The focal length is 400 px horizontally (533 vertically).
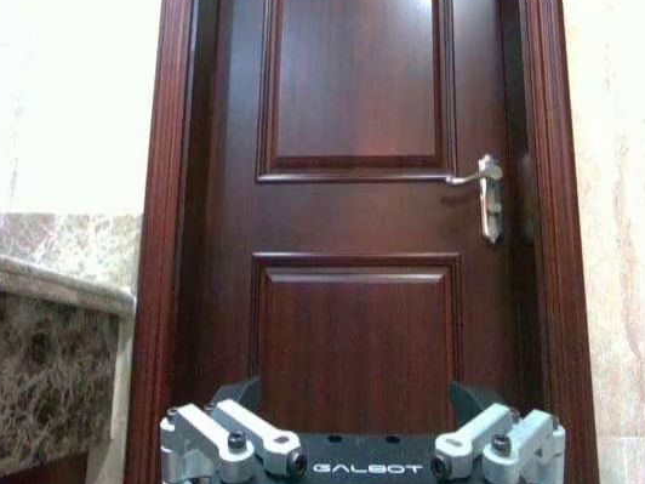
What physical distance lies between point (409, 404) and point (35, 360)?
2.099ft

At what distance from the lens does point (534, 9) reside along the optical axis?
80.0cm

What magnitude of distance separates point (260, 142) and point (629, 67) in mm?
774

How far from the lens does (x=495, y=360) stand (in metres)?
0.787

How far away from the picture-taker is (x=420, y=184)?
863mm

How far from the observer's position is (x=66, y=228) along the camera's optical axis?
800 mm

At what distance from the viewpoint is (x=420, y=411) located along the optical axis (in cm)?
78.9

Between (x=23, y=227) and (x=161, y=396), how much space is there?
0.395 m

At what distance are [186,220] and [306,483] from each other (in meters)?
0.746

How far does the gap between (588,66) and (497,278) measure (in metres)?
0.362

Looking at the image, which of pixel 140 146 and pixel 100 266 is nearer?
pixel 100 266

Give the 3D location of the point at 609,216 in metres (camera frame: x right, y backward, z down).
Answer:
(0.537, -0.716, -0.036)

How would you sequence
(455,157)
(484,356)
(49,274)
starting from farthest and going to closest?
(455,157)
(484,356)
(49,274)

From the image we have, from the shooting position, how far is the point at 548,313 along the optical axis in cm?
69.0

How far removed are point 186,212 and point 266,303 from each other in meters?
0.217

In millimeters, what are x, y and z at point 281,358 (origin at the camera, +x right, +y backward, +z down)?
(-86, -831, 185)

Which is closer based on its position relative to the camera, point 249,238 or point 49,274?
point 49,274

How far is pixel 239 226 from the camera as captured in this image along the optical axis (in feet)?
2.909

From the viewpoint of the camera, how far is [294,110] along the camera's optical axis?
36.56 inches

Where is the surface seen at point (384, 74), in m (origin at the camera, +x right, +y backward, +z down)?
(0.147, -0.925, -0.293)

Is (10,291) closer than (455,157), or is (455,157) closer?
(10,291)

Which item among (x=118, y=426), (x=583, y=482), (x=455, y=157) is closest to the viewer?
(x=583, y=482)

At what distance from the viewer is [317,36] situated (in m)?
0.963
